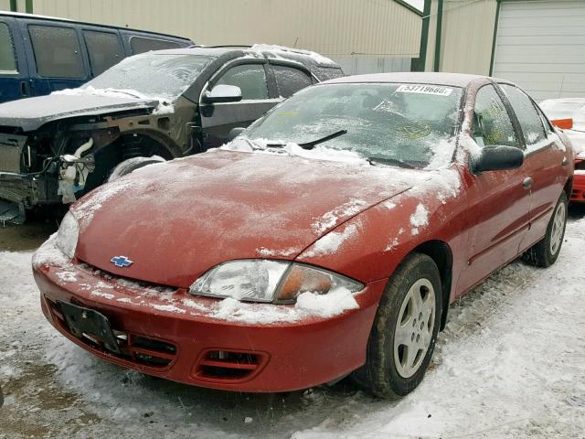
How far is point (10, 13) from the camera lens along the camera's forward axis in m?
6.72

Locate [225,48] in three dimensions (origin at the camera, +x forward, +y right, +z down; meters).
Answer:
(6.38, -0.76, -1.93)

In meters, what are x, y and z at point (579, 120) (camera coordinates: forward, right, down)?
(8.16, 4.12, -1.43)

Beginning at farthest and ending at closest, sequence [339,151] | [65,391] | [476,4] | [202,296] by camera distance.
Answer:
[476,4]
[339,151]
[65,391]
[202,296]

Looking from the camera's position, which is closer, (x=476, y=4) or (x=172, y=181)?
(x=172, y=181)

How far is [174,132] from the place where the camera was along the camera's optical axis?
17.5 feet

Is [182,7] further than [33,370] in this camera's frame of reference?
Yes

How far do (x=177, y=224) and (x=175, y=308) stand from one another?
438mm

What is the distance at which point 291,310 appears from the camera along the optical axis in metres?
2.12

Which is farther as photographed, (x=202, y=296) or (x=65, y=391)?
(x=65, y=391)

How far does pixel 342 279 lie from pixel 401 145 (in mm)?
1234

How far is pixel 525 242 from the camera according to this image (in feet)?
13.1

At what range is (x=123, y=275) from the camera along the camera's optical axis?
2.33 m

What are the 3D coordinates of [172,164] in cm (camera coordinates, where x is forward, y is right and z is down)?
(336, -71, -33)

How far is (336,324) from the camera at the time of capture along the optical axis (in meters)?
2.16

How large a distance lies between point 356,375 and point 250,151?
160cm

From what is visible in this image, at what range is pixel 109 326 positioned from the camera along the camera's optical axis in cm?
223

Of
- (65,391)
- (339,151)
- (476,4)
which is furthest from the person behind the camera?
(476,4)

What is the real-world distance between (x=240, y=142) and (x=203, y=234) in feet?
4.81

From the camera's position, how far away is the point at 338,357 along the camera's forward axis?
222cm

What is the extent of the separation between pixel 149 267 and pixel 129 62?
15.3ft

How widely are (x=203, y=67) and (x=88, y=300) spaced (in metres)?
3.92

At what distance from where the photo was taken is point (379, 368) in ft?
8.00
